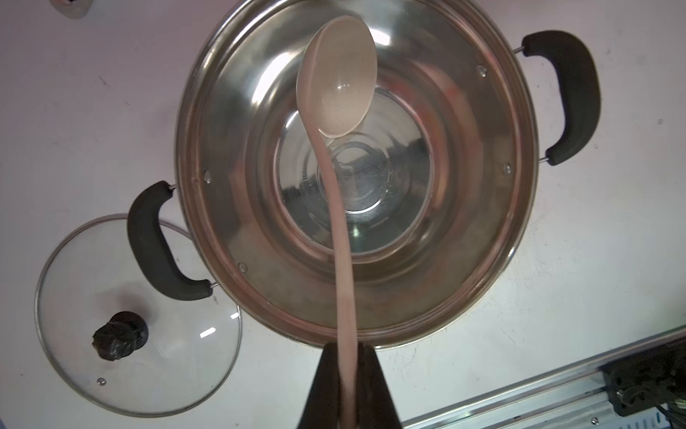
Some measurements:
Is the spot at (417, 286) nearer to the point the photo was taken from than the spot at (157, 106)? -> Yep
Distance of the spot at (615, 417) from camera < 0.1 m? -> Nope
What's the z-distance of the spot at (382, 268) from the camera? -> About 0.295 m
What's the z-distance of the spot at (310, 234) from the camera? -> About 0.311 m
